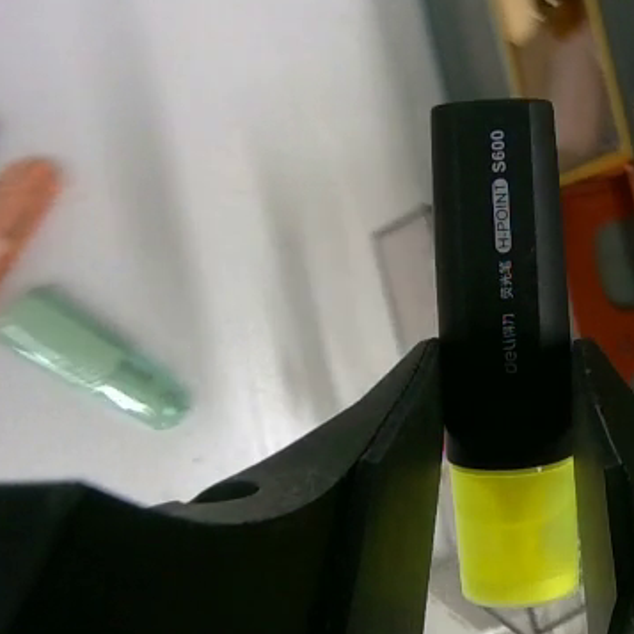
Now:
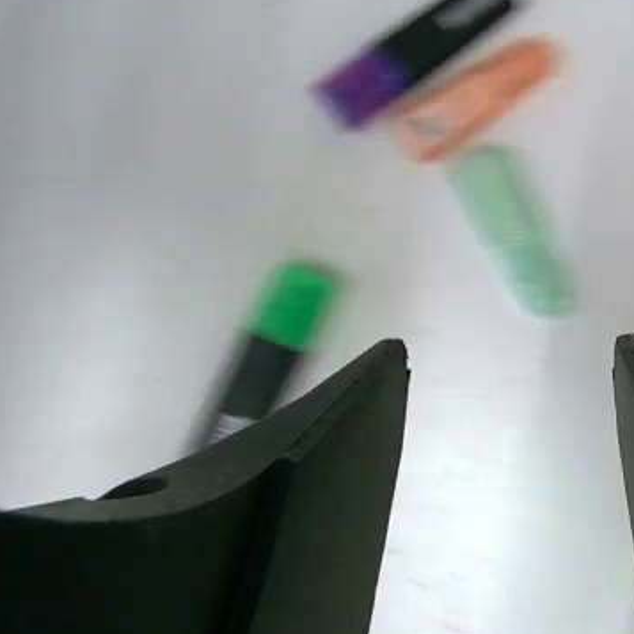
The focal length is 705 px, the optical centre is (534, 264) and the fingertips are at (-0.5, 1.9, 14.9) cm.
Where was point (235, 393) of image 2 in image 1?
out of view
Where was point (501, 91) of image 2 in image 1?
[13, 228]
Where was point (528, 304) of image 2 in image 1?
[155, 418]
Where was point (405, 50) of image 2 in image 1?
out of view
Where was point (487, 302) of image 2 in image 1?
[108, 436]
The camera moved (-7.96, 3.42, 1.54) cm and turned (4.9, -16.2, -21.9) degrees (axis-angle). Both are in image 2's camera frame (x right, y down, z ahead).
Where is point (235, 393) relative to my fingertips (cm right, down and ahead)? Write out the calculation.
In image 1: out of view, so can't triangulate
Depth by eye ~ 28.8 cm
Right of the camera = (x - centre x) * depth / focal length = (235 - 534) * 28.8 / 705 = -12.2 cm
Down from the camera = (y - centre y) * depth / focal length = (393 - 264) * 28.8 / 705 = 5.3 cm
Offset = (right, down, depth) - fingertips = (-12.2, 5.3, 28.8) - (-0.5, 1.9, 14.9) = (-11.7, 3.4, 13.9) cm
If I closed now, would that point be between the fingertips? no
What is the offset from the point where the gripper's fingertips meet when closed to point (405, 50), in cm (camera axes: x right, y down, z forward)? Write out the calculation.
In image 1: out of view, so can't triangulate
Depth by eye ~ 31.6 cm
Right of the camera = (x - centre x) * depth / focal length = (405 - 534) * 31.6 / 705 = -5.8 cm
Down from the camera = (y - centre y) * depth / focal length = (50 - 264) * 31.6 / 705 = -9.6 cm
Offset = (right, down, depth) - fingertips = (-5.8, -9.6, 31.6) - (-0.5, 1.9, 14.9) = (-5.3, -11.5, 16.7) cm
If I closed now, would that point be between the fingertips? no
